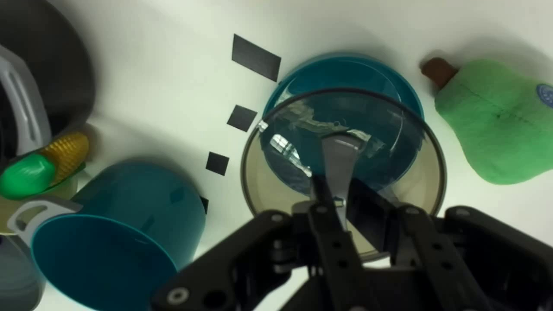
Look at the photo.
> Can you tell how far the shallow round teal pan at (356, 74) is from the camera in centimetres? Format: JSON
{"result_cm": 21.2}
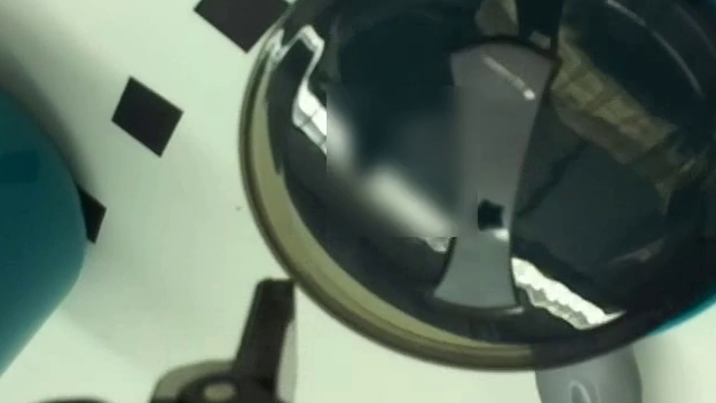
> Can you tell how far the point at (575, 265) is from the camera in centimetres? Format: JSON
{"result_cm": 18.1}
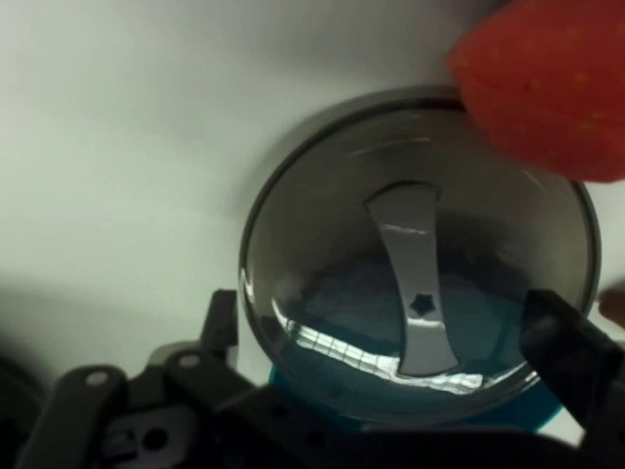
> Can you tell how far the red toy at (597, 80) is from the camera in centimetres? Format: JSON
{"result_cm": 10.5}
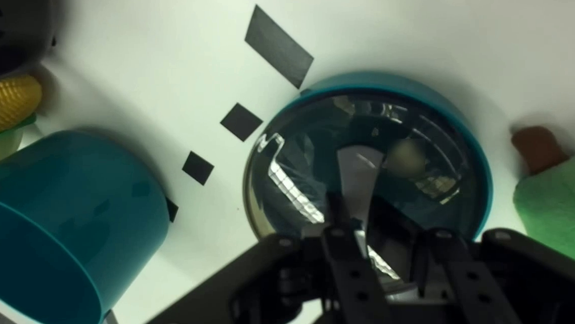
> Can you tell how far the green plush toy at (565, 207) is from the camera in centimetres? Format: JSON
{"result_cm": 14.5}
